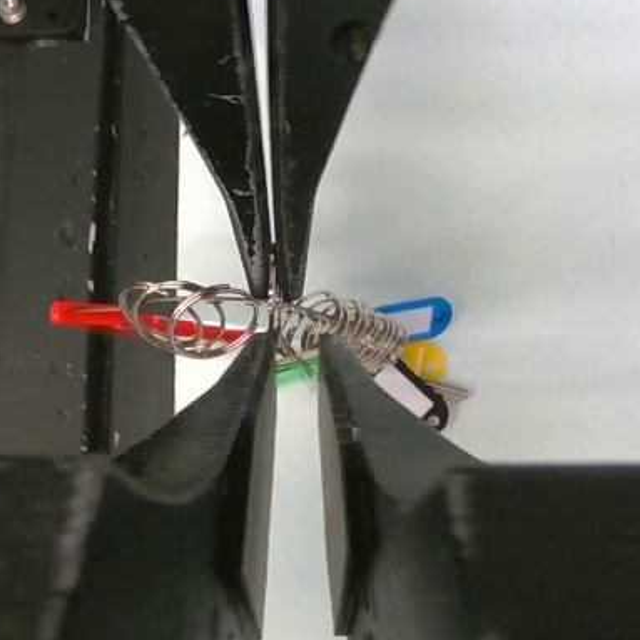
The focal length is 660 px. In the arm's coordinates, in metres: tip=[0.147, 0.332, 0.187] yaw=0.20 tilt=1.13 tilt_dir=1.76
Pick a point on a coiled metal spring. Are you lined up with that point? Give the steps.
Coiled metal spring: pixel (299, 321)
Spot straight below the gripper: (296, 357)
Offset right in the image ≈ 0.001 m
Offset up in the image ≈ 0.009 m
Image right, in the arm's axes = (cos(yaw), sin(yaw)) = (cos(0.20), sin(0.20)) = (0.980, 0.199)
Image up, in the arm's axes = (-sin(yaw), cos(yaw)) = (-0.199, 0.980)
Move = offset right × image right + offset up × image up = 0.001 × (0.980, 0.199) + 0.009 × (-0.199, 0.980) = (-0.001, 0.009) m
Target = tip + move = (0.147, 0.332) + (-0.001, 0.009) = (0.146, 0.341) m
Length of the move = √((-0.001)² + 0.009²) = 0.009 m
Lined up (within 0.02 m)? 0.009 < 0.02, so yes
